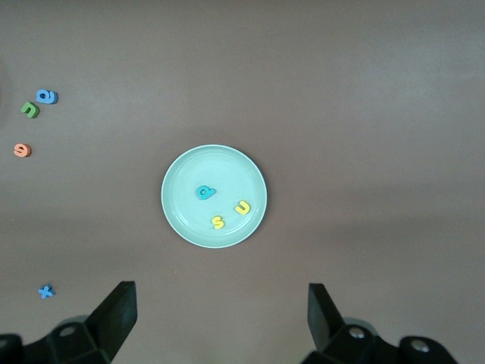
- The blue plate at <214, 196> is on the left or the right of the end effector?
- Hmm, left.
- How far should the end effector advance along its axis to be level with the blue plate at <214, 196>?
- Something like 40.8 centimetres.
